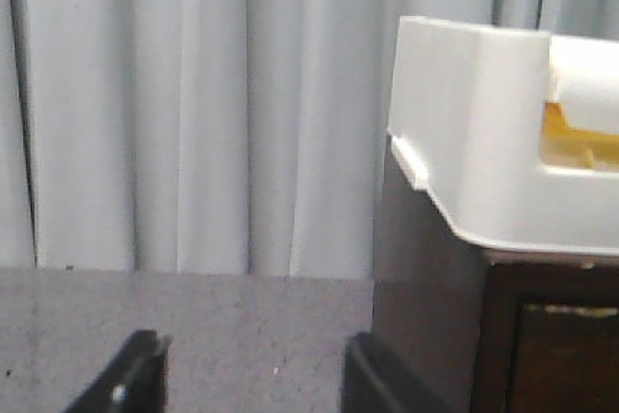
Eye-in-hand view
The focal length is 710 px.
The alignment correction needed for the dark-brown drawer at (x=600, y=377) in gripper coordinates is 12.0 centimetres to the right and 7.9 centimetres down.
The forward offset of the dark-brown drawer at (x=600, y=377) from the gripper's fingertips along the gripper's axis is 10.9 centimetres.
